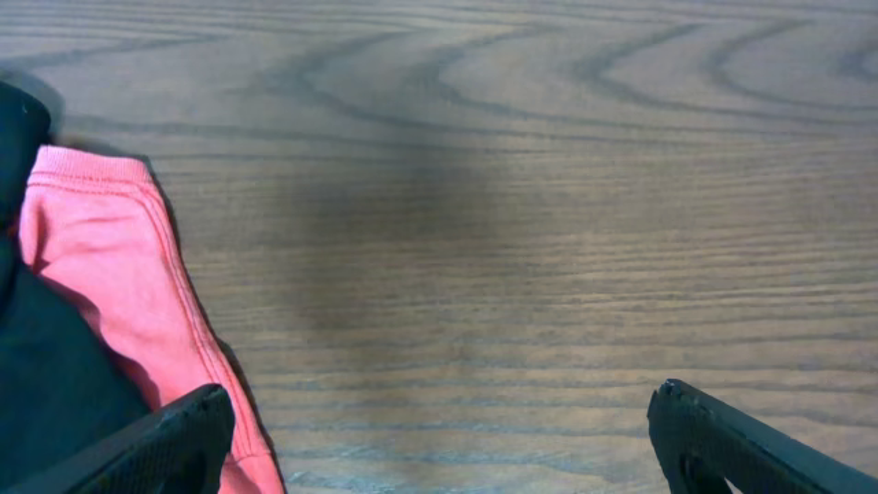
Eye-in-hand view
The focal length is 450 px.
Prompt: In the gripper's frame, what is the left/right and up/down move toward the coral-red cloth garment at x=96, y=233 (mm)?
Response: Move the gripper 182 millimetres left and 23 millimetres down.

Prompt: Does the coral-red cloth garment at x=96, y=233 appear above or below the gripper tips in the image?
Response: The coral-red cloth garment at x=96, y=233 appears above the gripper tips in the image.

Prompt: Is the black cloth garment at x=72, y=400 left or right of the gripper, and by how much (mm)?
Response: From here, 169 millimetres left.

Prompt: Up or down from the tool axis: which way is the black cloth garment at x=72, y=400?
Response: In the gripper frame, pointing straight at the black cloth garment at x=72, y=400 requires the gripper to move down.

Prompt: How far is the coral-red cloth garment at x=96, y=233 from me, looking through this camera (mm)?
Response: It's 232 millimetres away.

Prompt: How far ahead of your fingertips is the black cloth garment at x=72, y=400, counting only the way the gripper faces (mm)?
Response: 80 millimetres or so.

